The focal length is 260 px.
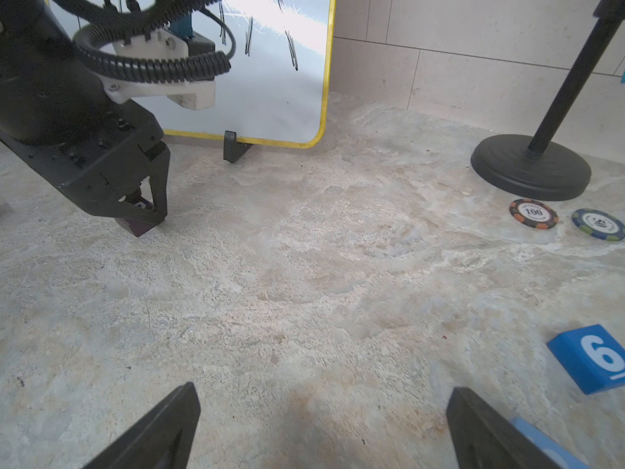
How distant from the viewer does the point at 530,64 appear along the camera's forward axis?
1.196ft

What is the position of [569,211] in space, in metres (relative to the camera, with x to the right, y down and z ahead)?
(0.260, -0.021, 0.258)

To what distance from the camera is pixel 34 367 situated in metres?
0.171

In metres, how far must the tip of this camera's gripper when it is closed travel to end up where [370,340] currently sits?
0.089

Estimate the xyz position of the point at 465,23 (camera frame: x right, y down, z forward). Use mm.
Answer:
(219, -280, 385)

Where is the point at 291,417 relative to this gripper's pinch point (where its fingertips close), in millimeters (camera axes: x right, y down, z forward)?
(-15, 41, 51)

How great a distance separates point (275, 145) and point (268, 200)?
0.085 metres

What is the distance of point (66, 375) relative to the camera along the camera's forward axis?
16.6cm

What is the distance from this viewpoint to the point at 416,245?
233mm

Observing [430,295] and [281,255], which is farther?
[281,255]

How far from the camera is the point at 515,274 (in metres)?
0.206

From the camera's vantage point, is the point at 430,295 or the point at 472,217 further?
the point at 472,217

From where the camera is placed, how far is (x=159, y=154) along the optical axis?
20.2 cm

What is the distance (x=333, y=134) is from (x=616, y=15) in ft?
0.920

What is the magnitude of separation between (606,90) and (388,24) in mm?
310

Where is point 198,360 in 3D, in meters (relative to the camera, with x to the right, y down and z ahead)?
(-0.074, 0.076, 0.169)

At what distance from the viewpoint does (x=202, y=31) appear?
30.1 cm

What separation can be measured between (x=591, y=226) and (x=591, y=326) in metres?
0.134

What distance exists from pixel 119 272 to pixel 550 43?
551 mm

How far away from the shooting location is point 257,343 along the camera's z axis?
17.6cm

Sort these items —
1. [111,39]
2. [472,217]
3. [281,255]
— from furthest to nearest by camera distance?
[472,217] > [281,255] > [111,39]

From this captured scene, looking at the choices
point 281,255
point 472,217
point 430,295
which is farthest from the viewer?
point 472,217

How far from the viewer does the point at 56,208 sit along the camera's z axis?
0.963 ft

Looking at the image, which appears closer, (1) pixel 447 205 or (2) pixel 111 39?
(2) pixel 111 39

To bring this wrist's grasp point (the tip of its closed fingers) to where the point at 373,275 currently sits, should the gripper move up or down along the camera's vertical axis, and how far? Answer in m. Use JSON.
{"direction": "up", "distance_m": 0.024}

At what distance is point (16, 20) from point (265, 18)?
0.718 ft

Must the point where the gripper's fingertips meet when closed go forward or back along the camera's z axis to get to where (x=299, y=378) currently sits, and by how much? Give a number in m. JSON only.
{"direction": "forward", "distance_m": 0.066}
